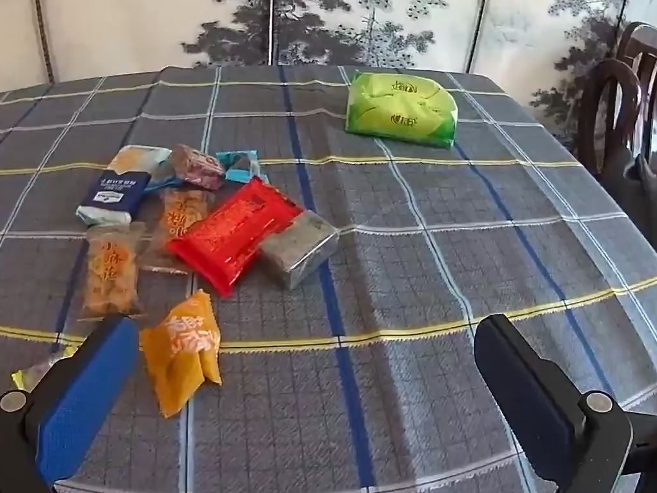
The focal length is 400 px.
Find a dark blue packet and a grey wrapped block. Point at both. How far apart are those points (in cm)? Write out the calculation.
Dark blue packet: pixel (119, 190), depth ~ 36.2 cm
Grey wrapped block: pixel (303, 251), depth ~ 30.9 cm
Difference in the image plane ~ 18.9 cm
Depth difference = 36.2 - 30.9 = 5.3 cm
Distance = sqrt(difference in the image plane**2 + depth difference**2) = sqrt(18.9**2 + 5.3**2) = 19.6 cm
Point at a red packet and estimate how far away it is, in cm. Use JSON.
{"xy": [239, 230], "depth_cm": 32.7}
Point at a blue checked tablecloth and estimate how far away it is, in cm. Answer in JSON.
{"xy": [432, 291], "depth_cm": 32.0}
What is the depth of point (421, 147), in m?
0.51
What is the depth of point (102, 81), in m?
0.62
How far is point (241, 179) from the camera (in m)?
0.40
